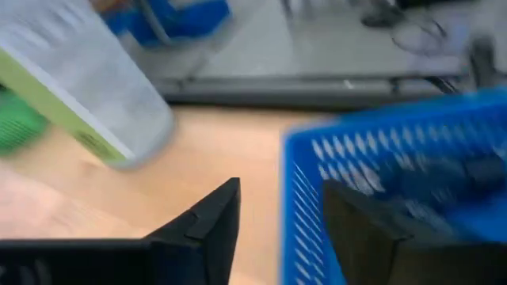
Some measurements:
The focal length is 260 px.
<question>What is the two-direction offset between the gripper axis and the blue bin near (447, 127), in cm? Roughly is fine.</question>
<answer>right by 11 cm, up by 1 cm</answer>
